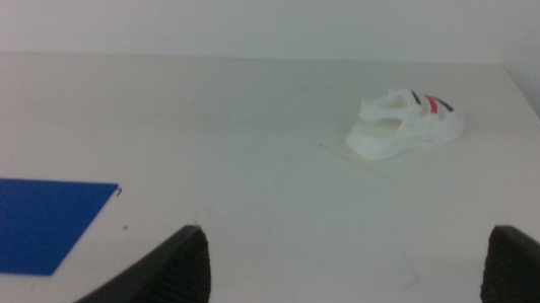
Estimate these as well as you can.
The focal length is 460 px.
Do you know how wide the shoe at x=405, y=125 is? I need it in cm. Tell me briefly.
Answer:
About 6.0 centimeters, judging by the image.
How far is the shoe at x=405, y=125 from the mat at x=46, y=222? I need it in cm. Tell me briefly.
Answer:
Roughly 30.8 centimeters.
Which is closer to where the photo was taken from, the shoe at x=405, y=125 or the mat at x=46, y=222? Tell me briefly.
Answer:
Should be the mat.
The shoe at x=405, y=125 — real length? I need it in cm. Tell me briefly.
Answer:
Estimated 10.7 centimeters.
